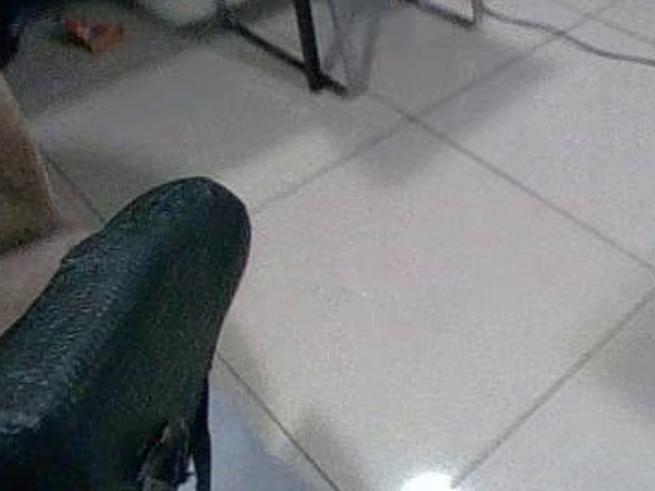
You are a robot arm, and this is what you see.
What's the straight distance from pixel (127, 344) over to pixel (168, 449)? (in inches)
0.6 in
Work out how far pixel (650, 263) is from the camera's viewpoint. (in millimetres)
1092 mm
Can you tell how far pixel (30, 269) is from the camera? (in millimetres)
719 mm
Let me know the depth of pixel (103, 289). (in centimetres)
7.2 cm
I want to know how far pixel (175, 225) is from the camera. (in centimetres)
8.5 cm
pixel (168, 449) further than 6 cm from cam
yes
